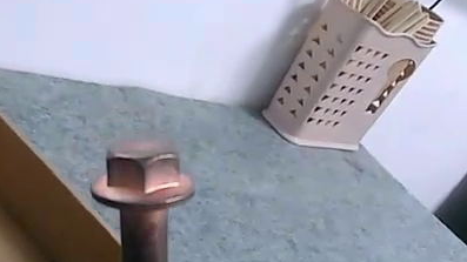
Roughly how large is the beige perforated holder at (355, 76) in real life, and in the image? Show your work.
Actual size: about 15.1 cm
Opposite edges: (311, 145), (378, 26)
Size in the image = sqrt((378 - 311)^2 + (145 - 26)^2) = 137 px
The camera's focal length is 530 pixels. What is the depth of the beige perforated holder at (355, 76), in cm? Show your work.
Depth = focal length * actual size / size in the image = 530 * 15.1 / 137 = 58.4 cm
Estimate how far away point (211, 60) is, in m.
0.583
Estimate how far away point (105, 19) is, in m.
0.489
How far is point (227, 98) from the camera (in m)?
0.636
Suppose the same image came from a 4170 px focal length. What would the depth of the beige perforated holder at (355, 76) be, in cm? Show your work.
Depth = focal length * actual size / size in the image = 4170 * 15.1 / 137 = 459.6 cm
